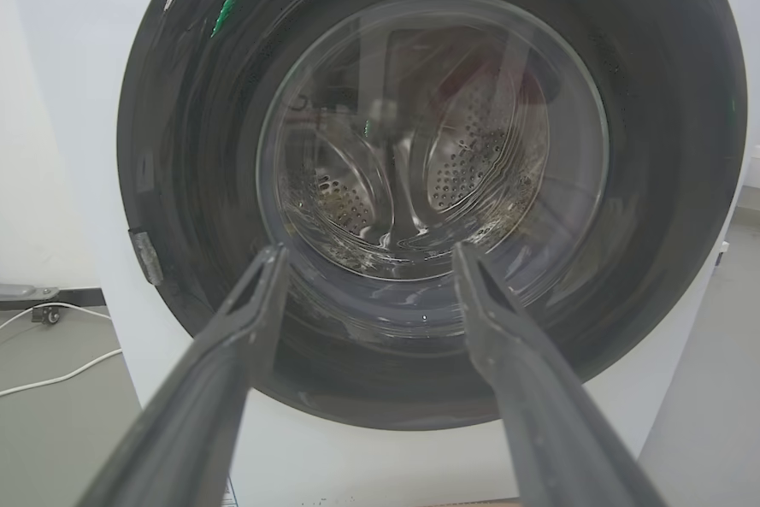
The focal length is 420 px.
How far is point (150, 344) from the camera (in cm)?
40.8
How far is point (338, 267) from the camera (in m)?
0.44
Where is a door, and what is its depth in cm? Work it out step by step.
Location: (194, 191)
Edges: (120, 182), (736, 182)
Size in pixels = 736 − 120 = 616 px
True size ≈ 48.6 cm
Depth = focal length × true size ÷ size in pixels = 420 × 48.6 ÷ 616 = 33.1 cm
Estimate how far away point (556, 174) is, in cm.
40.1
